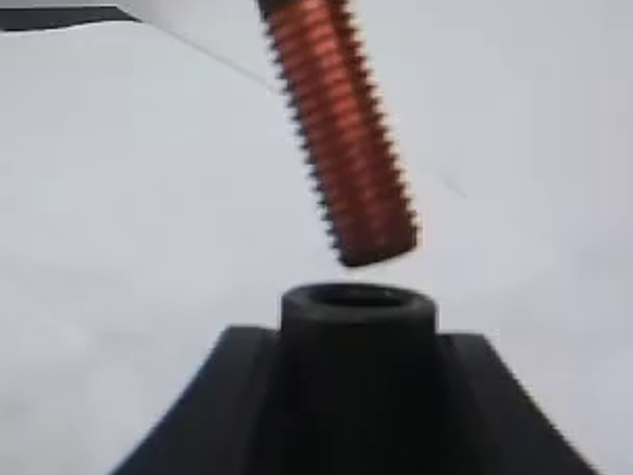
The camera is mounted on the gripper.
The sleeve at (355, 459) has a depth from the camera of 4 inches.
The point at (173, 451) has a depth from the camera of 4 inches.
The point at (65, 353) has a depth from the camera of 16 inches.
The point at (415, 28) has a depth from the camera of 28 inches.
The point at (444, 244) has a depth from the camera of 24 inches.
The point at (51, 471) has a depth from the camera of 14 inches.
